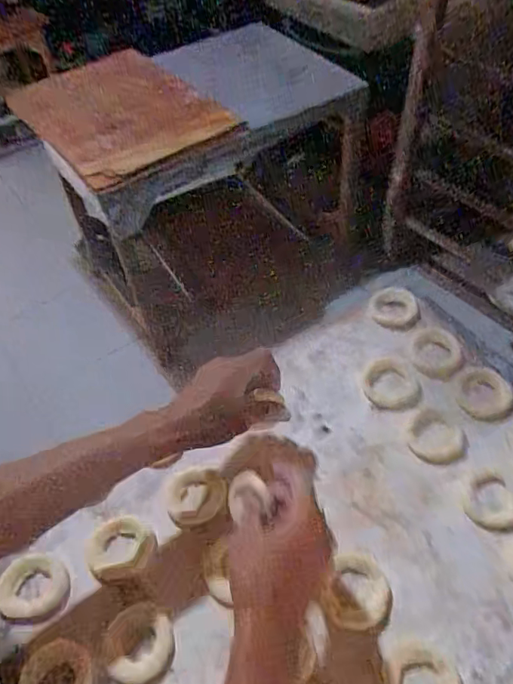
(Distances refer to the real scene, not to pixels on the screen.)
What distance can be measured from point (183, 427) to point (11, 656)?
25.1cm

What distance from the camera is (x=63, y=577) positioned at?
1.681 feet

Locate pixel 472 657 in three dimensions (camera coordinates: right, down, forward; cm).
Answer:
(18.4, 26.8, 44.5)

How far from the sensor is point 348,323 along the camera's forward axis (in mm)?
665

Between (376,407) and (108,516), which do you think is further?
(376,407)

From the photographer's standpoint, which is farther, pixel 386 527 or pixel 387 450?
pixel 387 450

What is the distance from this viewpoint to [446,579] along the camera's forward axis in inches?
18.89

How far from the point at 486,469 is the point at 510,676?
18.2cm

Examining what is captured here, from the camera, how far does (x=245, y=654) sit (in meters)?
0.45

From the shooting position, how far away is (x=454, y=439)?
1.854 ft

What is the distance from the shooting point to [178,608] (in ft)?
1.57

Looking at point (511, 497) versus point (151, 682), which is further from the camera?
point (511, 497)

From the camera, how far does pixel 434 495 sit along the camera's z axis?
0.53 metres

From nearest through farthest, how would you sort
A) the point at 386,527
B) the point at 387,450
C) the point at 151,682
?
the point at 151,682 → the point at 386,527 → the point at 387,450

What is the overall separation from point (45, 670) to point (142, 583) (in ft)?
0.34

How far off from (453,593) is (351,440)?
0.574ft

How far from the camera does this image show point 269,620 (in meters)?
0.46

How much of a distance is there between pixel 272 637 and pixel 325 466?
0.569 ft

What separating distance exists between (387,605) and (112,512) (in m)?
0.28

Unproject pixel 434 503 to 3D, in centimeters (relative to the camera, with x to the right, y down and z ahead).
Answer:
(18.0, 16.3, 52.9)

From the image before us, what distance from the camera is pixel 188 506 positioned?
1.760ft

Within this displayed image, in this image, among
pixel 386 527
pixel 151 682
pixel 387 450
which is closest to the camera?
pixel 151 682

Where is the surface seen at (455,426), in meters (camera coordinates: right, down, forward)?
(0.218, 0.092, 0.574)
